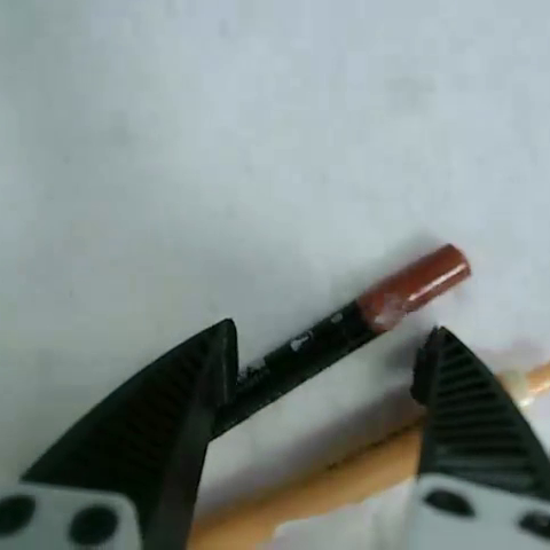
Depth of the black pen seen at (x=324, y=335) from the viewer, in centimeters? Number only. 14.0
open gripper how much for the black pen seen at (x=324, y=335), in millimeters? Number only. 11
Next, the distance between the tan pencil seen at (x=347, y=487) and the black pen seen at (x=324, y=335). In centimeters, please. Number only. 4.0
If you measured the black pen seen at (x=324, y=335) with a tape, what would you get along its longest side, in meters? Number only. 0.076
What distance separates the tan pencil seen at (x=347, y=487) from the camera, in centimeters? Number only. 13.7
